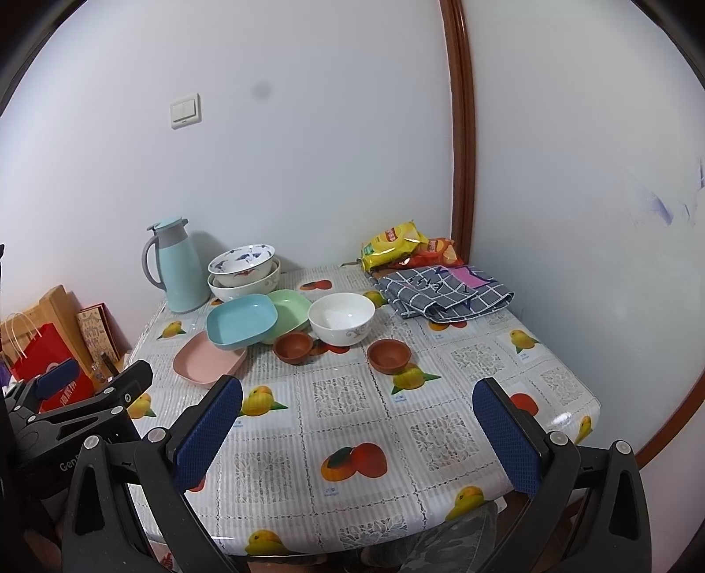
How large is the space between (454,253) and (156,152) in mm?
859

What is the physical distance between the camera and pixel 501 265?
0.709m

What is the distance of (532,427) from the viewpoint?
70 mm

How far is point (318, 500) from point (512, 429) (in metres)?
0.278

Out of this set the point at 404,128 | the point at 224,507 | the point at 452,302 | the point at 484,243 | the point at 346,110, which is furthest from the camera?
the point at 484,243

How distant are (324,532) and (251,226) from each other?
0.713 metres

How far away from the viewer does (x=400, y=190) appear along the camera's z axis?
76.1cm

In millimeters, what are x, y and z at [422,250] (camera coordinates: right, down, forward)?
(174, -135, 708)

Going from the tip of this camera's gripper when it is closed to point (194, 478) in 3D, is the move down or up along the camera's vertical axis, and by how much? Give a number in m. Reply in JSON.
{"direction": "down", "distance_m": 0.021}

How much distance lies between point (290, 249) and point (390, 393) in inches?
20.75

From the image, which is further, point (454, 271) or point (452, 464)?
point (454, 271)

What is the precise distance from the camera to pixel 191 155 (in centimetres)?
54.3

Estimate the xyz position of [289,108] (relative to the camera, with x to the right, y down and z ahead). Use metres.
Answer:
(-0.177, -0.498, 0.559)

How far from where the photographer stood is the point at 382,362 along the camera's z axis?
0.439 metres

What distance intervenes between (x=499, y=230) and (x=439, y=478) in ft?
2.187

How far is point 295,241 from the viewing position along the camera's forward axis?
0.753m

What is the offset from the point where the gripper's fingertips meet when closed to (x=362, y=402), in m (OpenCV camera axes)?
(0.006, 0.113, 0.251)

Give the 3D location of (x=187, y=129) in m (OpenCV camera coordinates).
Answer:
(-0.449, -0.448, 0.501)

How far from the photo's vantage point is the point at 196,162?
21.99 inches

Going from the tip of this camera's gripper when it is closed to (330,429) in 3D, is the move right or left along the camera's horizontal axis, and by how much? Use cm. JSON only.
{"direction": "left", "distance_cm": 3.9}

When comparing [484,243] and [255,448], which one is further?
[484,243]

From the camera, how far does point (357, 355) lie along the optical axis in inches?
18.44

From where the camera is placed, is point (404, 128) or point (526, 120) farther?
point (404, 128)

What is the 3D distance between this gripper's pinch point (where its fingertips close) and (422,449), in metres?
0.250

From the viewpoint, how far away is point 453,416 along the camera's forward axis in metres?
0.345

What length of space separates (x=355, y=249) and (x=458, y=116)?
21.25 inches

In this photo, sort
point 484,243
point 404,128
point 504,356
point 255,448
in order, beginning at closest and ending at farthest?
point 255,448 → point 504,356 → point 404,128 → point 484,243
